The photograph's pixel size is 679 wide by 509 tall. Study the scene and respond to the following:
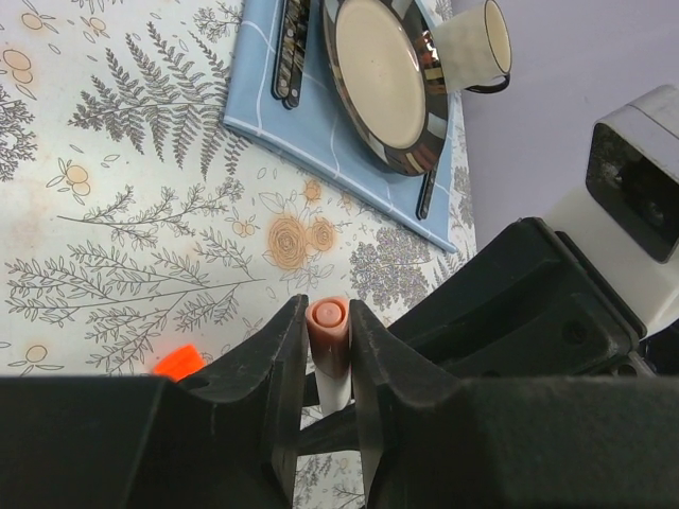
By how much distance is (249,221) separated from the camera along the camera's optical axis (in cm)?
30.4

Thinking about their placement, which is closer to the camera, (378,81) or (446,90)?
(378,81)

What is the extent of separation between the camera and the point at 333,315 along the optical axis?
11.4 cm

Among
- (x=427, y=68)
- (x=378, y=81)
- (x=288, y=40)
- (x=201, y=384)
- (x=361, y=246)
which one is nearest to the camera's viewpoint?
(x=201, y=384)

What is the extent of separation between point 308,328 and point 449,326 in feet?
0.23

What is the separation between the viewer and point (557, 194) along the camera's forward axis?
57.7cm

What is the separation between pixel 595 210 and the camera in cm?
15.6

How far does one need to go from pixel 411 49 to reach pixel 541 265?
1.337 feet

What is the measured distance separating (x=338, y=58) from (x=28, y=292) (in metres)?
0.31

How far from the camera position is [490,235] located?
0.64m

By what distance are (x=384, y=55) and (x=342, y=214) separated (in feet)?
0.63

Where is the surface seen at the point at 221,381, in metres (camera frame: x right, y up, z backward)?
(-0.020, -0.022, -0.075)

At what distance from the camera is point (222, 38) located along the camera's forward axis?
0.984 feet

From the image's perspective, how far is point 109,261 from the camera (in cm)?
22.8

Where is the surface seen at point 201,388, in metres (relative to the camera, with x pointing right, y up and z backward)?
(-0.022, -0.022, -0.070)

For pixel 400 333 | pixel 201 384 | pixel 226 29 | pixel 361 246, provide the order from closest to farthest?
pixel 201 384 → pixel 400 333 → pixel 226 29 → pixel 361 246

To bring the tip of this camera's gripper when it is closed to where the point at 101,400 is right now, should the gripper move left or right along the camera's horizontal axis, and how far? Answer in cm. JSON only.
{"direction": "left", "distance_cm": 1.7}

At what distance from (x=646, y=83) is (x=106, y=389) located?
26.40 inches

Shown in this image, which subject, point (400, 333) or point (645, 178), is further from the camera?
point (400, 333)

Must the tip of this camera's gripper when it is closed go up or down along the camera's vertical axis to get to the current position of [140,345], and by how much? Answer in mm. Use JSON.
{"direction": "down", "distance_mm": 32}

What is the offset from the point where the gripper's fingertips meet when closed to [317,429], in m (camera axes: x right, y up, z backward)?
(-0.004, -0.047, -0.007)

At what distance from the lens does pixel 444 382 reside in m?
0.08

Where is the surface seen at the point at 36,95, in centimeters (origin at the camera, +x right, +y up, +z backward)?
(-15.0, 8.3, -20.9)

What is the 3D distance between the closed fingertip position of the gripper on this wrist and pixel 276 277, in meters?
0.17

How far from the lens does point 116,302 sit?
229 millimetres

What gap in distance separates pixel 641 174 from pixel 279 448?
130mm

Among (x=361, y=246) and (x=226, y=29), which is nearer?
(x=226, y=29)
